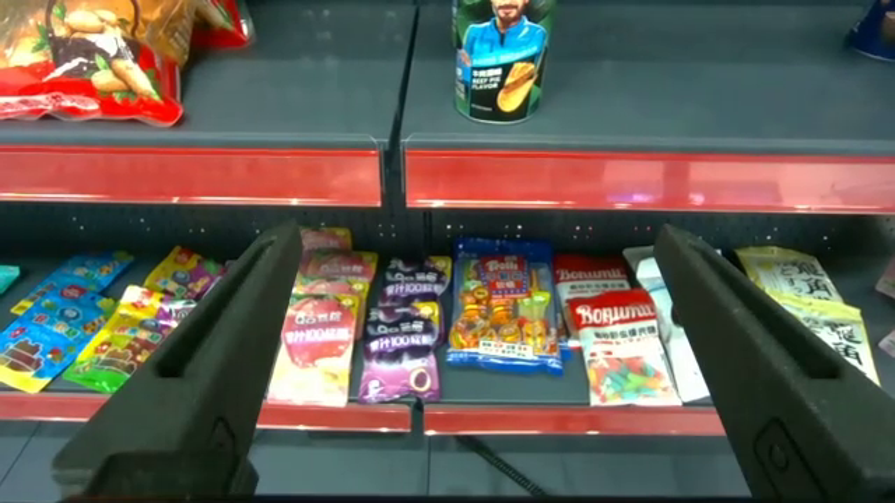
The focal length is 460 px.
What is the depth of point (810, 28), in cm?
46.8
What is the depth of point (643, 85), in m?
0.380
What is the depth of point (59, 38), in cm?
32.8
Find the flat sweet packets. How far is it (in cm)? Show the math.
Position in the image: (505, 329)
Edges: (455, 302), (558, 310)
Size in pixels = √((558 - 455)² + (310 - 302)²) = 103 px
Real size ≈ 15.1 cm
Distance = focal length · real size / size in pixels = 460 · 15.1 / 103 = 67.4 cm
